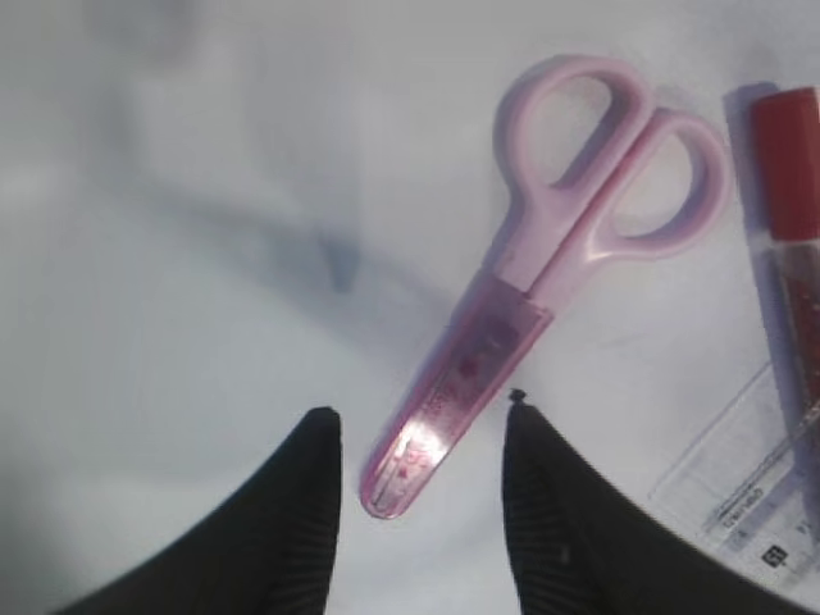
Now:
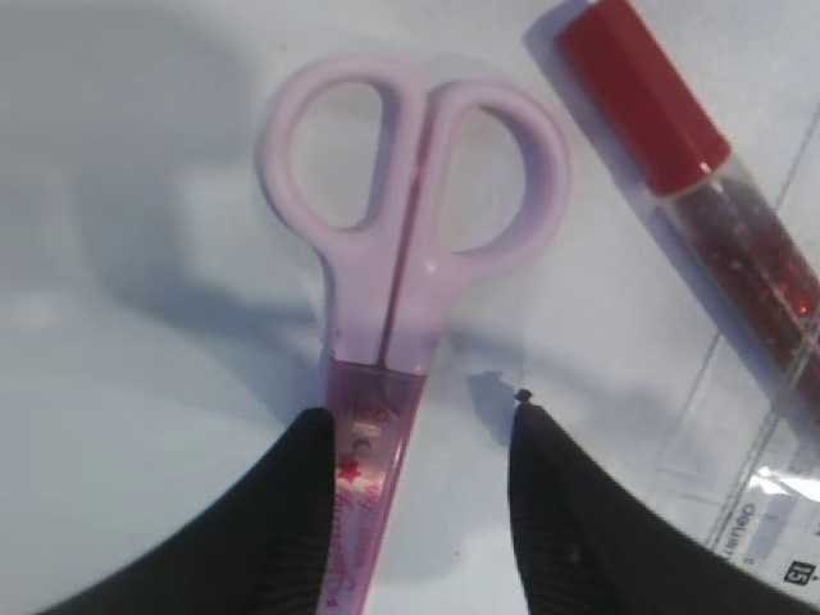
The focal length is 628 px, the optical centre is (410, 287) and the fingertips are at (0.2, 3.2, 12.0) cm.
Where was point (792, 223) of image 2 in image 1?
out of view
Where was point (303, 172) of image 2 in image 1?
[535, 131]
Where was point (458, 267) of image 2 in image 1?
[615, 245]
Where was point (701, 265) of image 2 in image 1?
[784, 300]
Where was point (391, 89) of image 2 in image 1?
[630, 97]
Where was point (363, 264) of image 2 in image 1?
[550, 215]
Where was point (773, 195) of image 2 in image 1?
out of view
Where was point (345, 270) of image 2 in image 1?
[534, 214]
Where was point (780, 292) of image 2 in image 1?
out of view
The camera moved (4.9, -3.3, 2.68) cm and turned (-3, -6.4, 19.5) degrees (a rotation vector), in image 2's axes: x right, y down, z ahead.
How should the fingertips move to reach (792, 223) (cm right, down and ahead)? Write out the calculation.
Match in image 1: out of view, so can't triangulate
Depth by eye ≈ 11.5 cm
Right of the camera = (x - centre x) * depth / focal length = (792 - 410) * 11.5 / 628 = 7.0 cm
Down from the camera = (y - centre y) * depth / focal length = (223 - 287) * 11.5 / 628 = -1.2 cm
Offset = (right, down, depth) - fingertips = (7.0, -1.2, 11.5) - (0.2, 3.2, 12.0) = (6.8, -4.4, -0.5) cm
Between the fingers? no
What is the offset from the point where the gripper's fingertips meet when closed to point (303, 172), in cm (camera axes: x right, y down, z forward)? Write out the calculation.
Match in image 1: (535, 131)
Lens distortion: small
Corrected for the turn = (535, 131) rotated by (3, 6.4, -19.5) degrees = (543, 45)
Parallax in x = 543 - 303 = 240 px
Pixels from centre = 543 - 410 = 133 px
Depth = (focal length * move right - pixels from centre * move ahead) / parallax = (628 * 4.9 - 133 * 2.68) / 240 = (3077.2 - 356.44) / 240 = 2720.76 / 240 = 11.3 cm
Right of the camera = (x - centre x) * depth / focal length = (303 - 410) * 11.3 / 628 = -1.9 cm
Down from the camera = (y - centre y) * depth / focal length = (172 - 287) * 11.3 / 628 = -2.1 cm
Offset = (right, down, depth) - fingertips = (-1.9, -2.1, 11.3) - (0.2, 3.2, 12.0) = (-2.1, -5.3, -0.7) cm
Between the fingers? no
